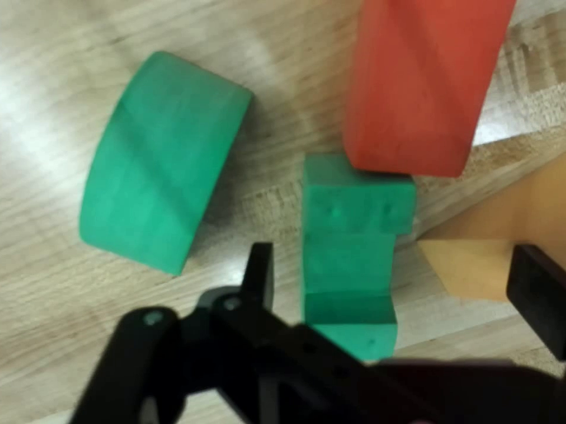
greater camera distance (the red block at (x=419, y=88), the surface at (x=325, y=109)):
the surface at (x=325, y=109)
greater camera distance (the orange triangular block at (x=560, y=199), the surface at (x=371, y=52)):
the orange triangular block at (x=560, y=199)
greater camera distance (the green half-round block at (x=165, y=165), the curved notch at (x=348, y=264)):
the curved notch
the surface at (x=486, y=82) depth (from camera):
12.3 centimeters
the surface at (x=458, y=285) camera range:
19.1 centimeters
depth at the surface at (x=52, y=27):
16.1 centimeters
